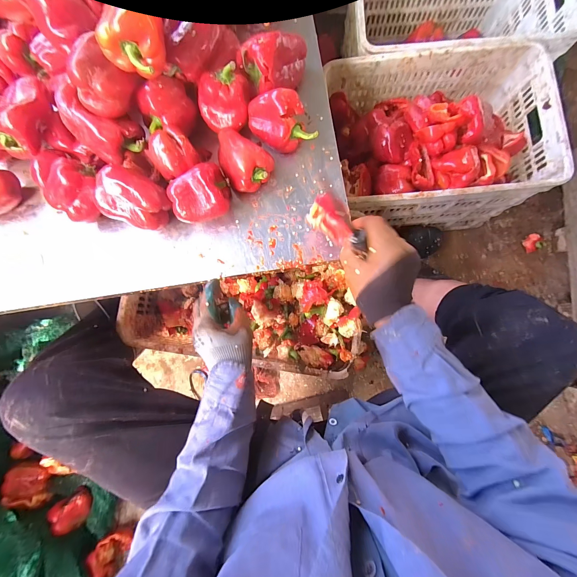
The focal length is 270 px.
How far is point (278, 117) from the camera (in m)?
0.443
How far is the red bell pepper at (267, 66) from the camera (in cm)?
47.8
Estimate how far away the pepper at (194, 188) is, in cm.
46.4
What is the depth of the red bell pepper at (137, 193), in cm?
45.7
